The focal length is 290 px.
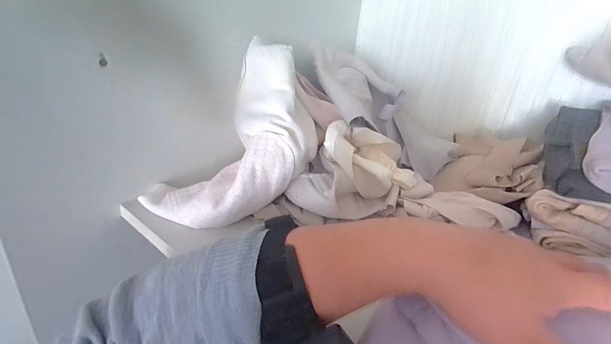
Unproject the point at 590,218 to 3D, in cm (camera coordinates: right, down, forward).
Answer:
(29.6, 4.8, 30.2)

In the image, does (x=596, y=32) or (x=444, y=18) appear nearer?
(x=596, y=32)

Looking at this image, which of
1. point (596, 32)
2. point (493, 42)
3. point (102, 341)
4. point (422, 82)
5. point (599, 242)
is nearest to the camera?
point (102, 341)

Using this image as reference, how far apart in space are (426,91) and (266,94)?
0.37 meters

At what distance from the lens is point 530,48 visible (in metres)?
0.46

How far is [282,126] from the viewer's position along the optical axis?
0.31 meters

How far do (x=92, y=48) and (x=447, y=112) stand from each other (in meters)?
0.55

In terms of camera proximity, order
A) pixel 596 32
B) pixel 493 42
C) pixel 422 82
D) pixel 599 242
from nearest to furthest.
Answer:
pixel 599 242, pixel 596 32, pixel 493 42, pixel 422 82

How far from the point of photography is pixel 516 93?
1.596ft

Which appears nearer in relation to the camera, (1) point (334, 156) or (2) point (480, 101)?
(1) point (334, 156)

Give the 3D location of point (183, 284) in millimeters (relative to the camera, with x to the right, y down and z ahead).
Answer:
(-76, 70, 181)

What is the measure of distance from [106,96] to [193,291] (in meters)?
0.23

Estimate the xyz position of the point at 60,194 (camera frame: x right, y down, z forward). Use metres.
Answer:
(-0.237, 0.022, 0.281)

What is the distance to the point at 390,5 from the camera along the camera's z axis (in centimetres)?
57.3

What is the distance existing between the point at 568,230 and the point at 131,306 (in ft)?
1.34

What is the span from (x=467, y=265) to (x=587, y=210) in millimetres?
249

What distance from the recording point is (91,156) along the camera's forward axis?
0.29m

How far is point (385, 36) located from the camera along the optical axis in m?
0.59

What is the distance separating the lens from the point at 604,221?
0.29m

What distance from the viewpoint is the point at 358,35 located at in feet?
2.04

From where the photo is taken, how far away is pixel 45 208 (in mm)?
280

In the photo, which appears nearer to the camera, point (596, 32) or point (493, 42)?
point (596, 32)

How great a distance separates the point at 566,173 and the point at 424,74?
1.045ft
